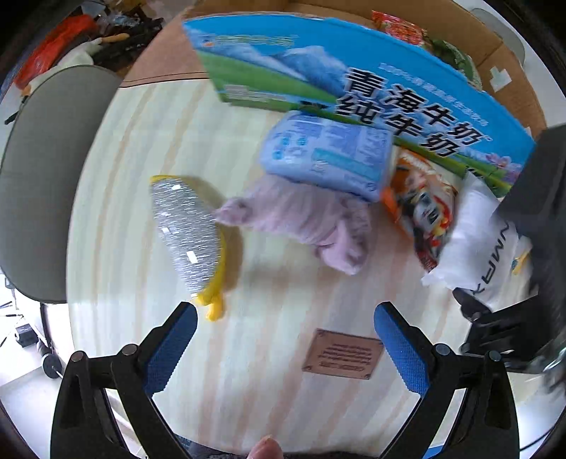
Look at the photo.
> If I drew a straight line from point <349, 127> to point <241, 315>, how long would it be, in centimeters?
They're about 17.9 cm apart.
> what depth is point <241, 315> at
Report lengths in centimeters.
Depth: 17.6 cm.
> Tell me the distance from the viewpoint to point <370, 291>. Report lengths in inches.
Roughly 6.8 in.
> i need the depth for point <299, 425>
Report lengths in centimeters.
About 17.4 cm from the camera.
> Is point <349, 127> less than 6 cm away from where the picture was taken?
No.
